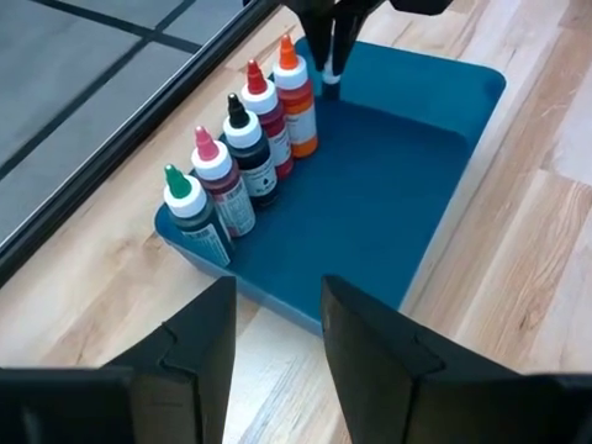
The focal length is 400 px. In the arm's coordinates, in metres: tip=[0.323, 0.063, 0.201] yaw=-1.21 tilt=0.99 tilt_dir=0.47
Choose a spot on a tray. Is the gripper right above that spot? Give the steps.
Tray: at (391, 196)
Going straight down, the gripper lands at: (307, 427)
Offset right in the picture: about 0.091 m
Offset up in the picture: about 0.181 m
Picture right, in the arm's axes = (cos(yaw), sin(yaw)) = (cos(-1.21), sin(-1.21)) = (0.353, -0.936)
Picture up, in the arm's axes = (-sin(yaw), cos(yaw)) = (0.936, 0.353)
Move = offset right * picture right + offset up * picture up = 0.091 * (0.353, -0.936) + 0.181 * (0.936, 0.353) = (0.202, -0.021) m
New position = tip + move = (0.323, 0.063) + (0.202, -0.021) = (0.525, 0.042) m
Distance to move = sqrt(0.202^2 + (-0.021)^2) = 0.203 m
Lined up (within 0.02 m)? 0.203 >= 0.02, so no
